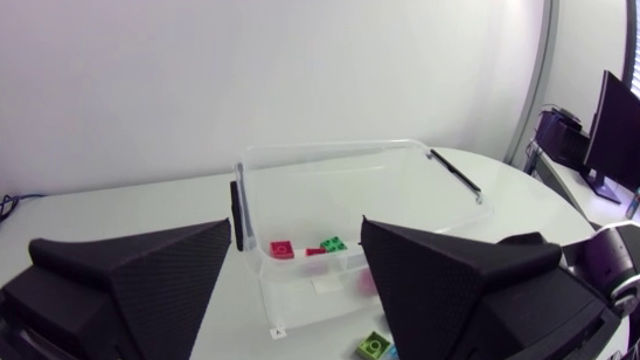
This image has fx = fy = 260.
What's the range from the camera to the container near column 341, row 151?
Approx. 36.1 cm.
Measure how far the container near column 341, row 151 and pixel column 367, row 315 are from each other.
Approx. 23.3 cm.
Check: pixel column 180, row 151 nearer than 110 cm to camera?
Yep.
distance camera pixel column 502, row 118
Approx. 106.8 cm.
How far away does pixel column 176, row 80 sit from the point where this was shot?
Approx. 41.6 cm.
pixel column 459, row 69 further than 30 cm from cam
Yep.
